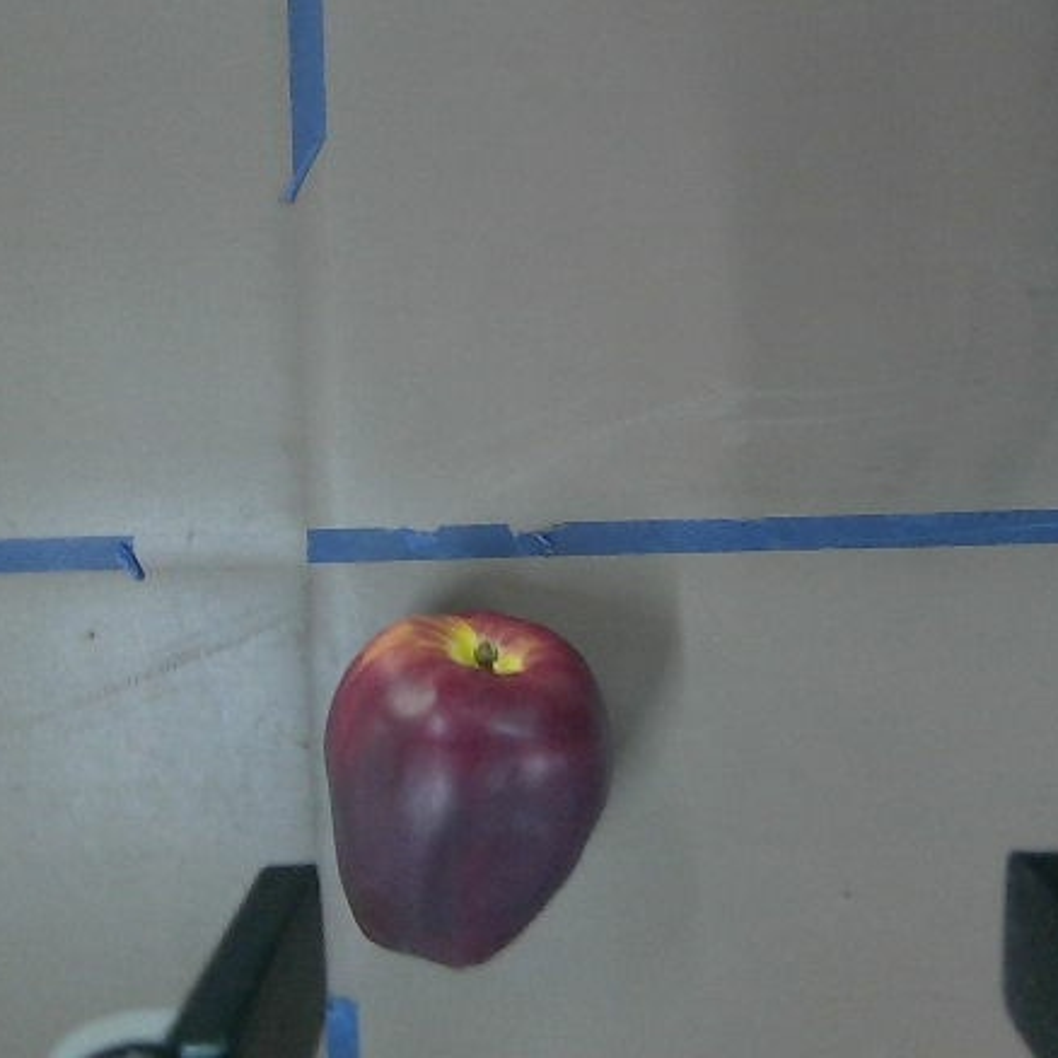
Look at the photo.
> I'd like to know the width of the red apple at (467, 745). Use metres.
0.073 m.
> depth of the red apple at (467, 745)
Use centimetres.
27.7 cm.
